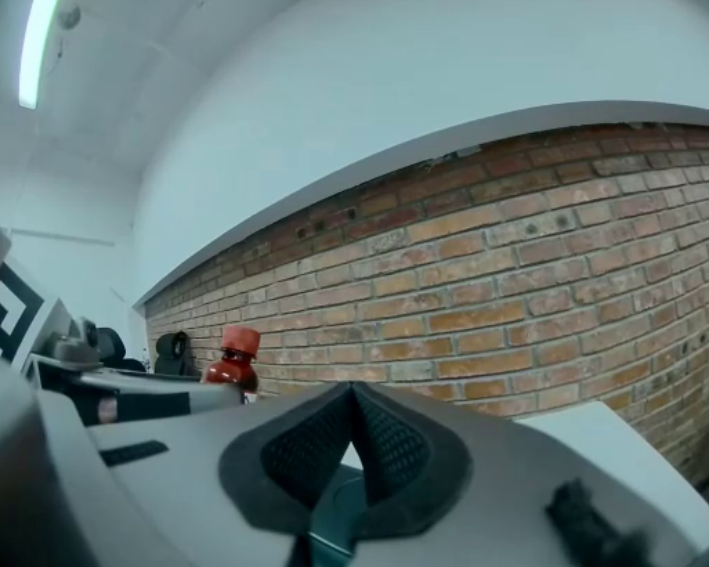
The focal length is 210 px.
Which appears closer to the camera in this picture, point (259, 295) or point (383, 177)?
point (383, 177)

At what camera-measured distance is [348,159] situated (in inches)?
18.04

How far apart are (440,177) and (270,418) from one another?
606mm

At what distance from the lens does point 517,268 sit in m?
0.419

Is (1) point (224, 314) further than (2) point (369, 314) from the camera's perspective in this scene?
Yes

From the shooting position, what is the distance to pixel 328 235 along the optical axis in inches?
25.39

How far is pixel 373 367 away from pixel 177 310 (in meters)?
1.415

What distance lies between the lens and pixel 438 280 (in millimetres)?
499

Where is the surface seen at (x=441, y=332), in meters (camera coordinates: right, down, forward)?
(0.215, 0.121, 0.490)

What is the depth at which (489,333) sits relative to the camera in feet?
1.444

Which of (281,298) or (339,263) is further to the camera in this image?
(281,298)

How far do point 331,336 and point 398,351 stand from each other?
210mm

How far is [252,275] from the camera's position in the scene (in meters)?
0.802

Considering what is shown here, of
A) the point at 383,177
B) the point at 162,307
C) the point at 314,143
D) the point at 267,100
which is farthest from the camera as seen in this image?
the point at 162,307

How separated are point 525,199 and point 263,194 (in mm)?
728

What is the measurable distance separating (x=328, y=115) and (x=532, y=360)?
2.707 ft

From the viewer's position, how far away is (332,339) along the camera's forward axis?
24.49 inches

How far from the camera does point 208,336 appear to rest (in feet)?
3.172

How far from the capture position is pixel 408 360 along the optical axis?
1.709 ft

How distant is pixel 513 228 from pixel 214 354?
4.290ft

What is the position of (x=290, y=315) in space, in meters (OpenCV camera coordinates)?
(-0.219, 0.112, 0.699)

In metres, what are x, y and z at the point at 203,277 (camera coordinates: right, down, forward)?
(-0.825, -0.032, 1.000)

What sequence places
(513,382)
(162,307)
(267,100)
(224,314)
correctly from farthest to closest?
1. (162,307)
2. (224,314)
3. (267,100)
4. (513,382)
